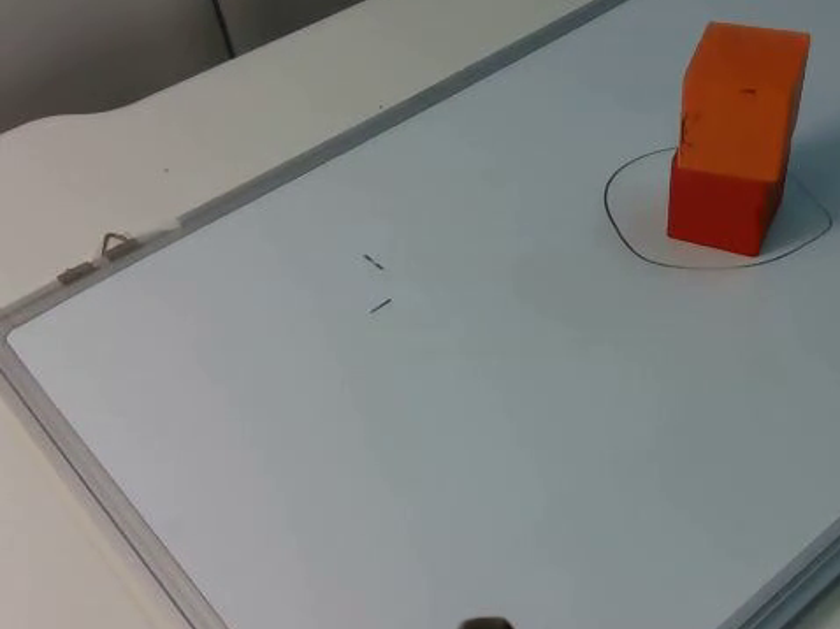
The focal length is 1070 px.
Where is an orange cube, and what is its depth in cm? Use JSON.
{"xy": [747, 101], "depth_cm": 49.1}
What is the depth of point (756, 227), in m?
0.546
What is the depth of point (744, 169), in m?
0.519
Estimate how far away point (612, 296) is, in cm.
55.3
